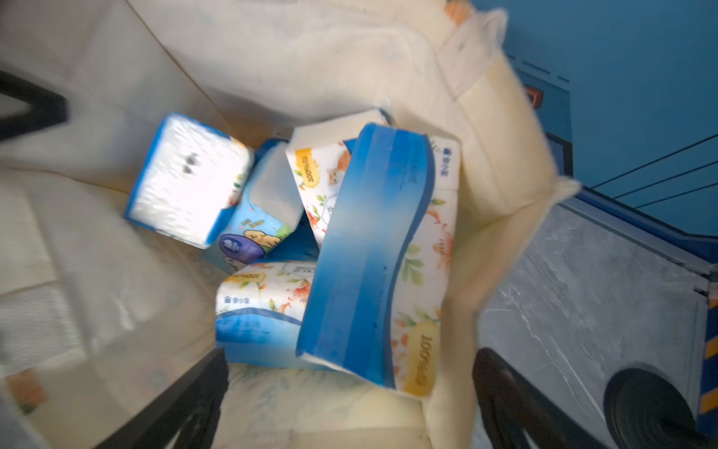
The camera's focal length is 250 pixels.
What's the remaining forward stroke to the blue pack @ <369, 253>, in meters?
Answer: 0.046
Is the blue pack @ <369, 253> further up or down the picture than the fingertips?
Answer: up
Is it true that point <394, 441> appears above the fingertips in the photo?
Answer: nope
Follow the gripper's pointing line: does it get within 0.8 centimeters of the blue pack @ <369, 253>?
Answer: nope
